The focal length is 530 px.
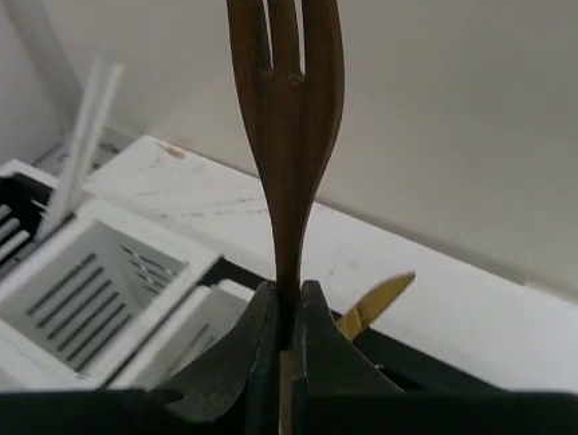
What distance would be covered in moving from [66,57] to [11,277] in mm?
388

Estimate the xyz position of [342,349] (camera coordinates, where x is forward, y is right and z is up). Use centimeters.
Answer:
(9.4, 1.0, -2.4)

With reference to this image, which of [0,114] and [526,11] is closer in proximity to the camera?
[526,11]

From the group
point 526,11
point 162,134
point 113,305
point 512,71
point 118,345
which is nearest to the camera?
point 118,345

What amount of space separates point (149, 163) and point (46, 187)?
225 mm

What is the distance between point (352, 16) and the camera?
1.115 ft

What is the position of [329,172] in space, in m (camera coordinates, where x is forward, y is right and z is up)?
(0.456, 0.035, 0.038)

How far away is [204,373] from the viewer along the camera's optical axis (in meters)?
0.084

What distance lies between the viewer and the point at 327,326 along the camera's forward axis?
0.106 meters

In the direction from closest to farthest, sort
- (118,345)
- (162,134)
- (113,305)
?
1. (118,345)
2. (113,305)
3. (162,134)

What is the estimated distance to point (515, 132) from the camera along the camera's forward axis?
1.059 ft

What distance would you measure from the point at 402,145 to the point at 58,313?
0.254m

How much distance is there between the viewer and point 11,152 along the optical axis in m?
0.671

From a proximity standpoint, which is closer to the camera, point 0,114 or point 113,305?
point 113,305

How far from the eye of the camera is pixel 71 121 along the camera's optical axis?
714 millimetres

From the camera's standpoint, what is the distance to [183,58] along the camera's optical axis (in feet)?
1.553

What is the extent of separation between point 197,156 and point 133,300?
235 mm

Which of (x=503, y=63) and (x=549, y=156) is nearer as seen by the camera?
(x=503, y=63)

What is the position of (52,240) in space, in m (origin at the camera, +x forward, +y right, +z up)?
(0.307, -0.134, -0.013)

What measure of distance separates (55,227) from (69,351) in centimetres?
7.8

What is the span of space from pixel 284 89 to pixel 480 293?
0.334 metres

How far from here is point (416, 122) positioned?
0.365 m

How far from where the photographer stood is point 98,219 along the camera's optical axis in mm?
316
